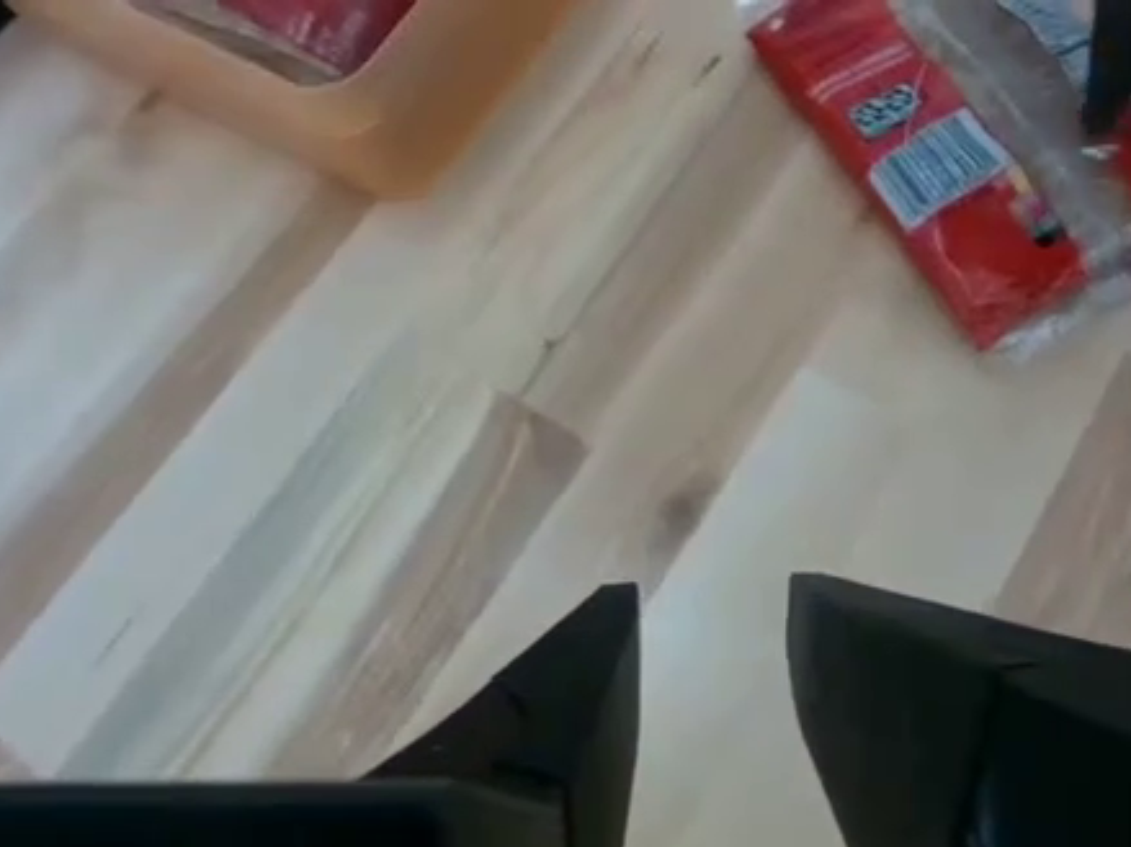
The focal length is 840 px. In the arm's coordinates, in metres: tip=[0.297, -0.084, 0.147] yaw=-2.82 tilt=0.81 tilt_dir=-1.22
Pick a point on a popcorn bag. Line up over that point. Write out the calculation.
Popcorn bag: pixel (1039, 214)
Going straight down, the gripper lands at: (681, 767)
Error right in the picture ≈ 0.128 m
Error up in the picture ≈ 0.175 m
Picture right, in the arm's axes = (cos(yaw), sin(yaw)) = (cos(-2.82), sin(-2.82)) = (-0.949, -0.316)
Picture up, in the arm's axes = (-sin(yaw), cos(yaw)) = (0.316, -0.949)
Move = error right · picture right + error up · picture up = 0.128 · (-0.949, -0.316) + 0.175 · (0.316, -0.949) = (-0.066, -0.207) m
New position = tip + move = (0.297, -0.084) + (-0.066, -0.207) = (0.231, -0.291) m
Length of the move = √((-0.066)² + (-0.207)²) = 0.217 m
Lined up before moving (within 0.02 m)? 0.217 ≥ 0.02, so no
